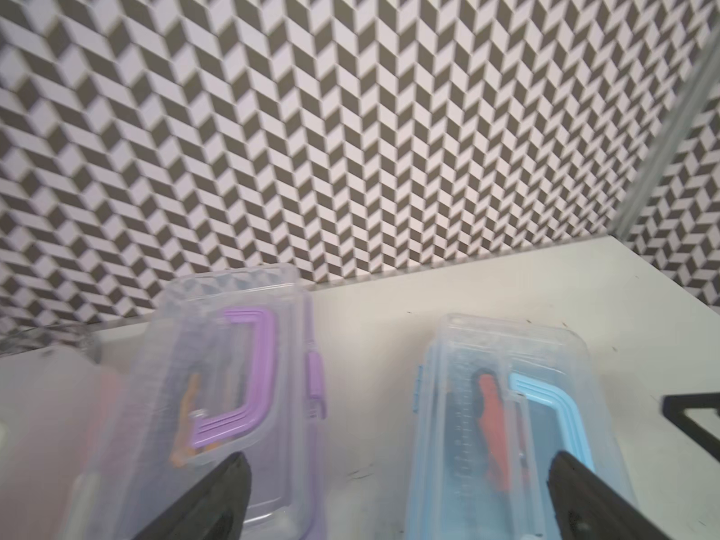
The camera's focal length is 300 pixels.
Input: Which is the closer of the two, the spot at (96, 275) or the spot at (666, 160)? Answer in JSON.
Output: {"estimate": "spot at (96, 275)"}
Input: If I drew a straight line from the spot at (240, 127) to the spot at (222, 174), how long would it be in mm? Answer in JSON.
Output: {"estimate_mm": 66}
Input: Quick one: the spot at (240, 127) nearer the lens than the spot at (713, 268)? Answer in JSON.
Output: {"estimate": true}
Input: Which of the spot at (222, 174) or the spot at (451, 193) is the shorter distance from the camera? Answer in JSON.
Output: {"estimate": "spot at (222, 174)"}
